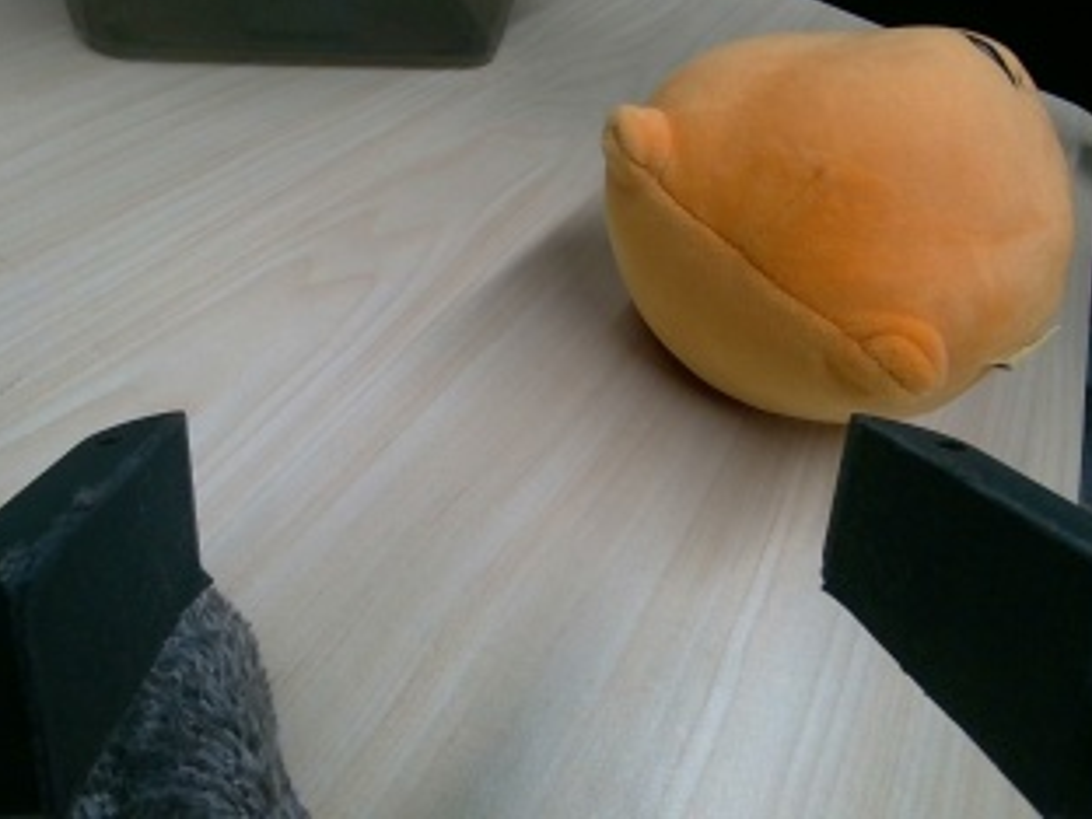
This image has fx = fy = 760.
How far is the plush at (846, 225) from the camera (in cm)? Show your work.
Physical span ~ 12.3 cm
Edge pixels: (611, 239), (1072, 212)
Span in the image = sqrt((1072 - 611)**2 + (239 - 212)**2) = 462 px
Depth = focal length * physical span / span in the image = 760 * 12.3 / 462 = 20.2 cm
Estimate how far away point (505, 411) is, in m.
0.233
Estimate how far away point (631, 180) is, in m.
0.209
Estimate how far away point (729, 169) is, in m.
0.196
